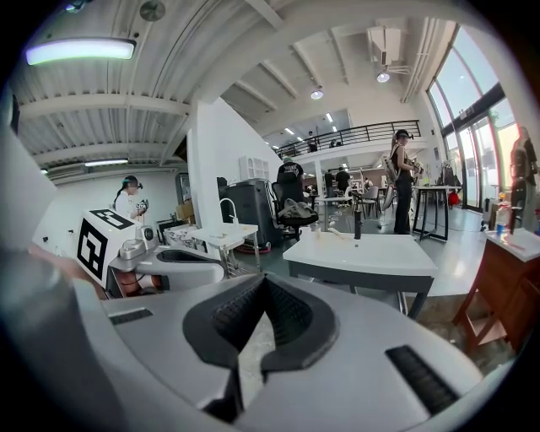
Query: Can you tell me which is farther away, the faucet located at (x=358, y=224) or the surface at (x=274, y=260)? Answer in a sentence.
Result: Between the surface at (x=274, y=260) and the faucet located at (x=358, y=224), the one that lies farther from the camera is the surface at (x=274, y=260).
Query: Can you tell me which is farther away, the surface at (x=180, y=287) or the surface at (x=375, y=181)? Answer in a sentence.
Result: Between the surface at (x=375, y=181) and the surface at (x=180, y=287), the one that lies farther from the camera is the surface at (x=375, y=181).
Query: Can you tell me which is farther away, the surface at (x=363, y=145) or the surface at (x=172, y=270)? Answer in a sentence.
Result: Between the surface at (x=172, y=270) and the surface at (x=363, y=145), the one that lies farther from the camera is the surface at (x=363, y=145).
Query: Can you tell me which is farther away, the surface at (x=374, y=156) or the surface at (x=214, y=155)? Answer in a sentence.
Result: Between the surface at (x=214, y=155) and the surface at (x=374, y=156), the one that lies farther from the camera is the surface at (x=374, y=156).
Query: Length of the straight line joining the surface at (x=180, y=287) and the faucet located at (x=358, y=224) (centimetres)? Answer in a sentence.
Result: A string stretched from the surface at (x=180, y=287) to the faucet located at (x=358, y=224) would measure 85 centimetres.
